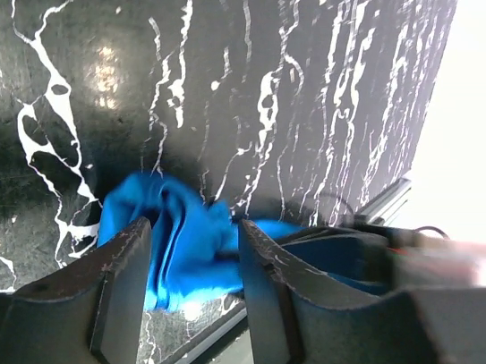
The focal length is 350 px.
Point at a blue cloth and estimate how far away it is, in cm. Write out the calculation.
Position in the image: (192, 232)
Edge pixels: (162, 177), (174, 310)
Size in the image = √((174 − 162)² + (310 − 177)²) = 134 px
Actual size ≈ 7.0 cm
Distance = focal length × actual size ÷ size in the image = 350 × 7.0 ÷ 134 = 18.3 cm
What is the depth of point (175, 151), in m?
0.203
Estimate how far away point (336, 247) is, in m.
0.178
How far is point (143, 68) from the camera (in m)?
0.170
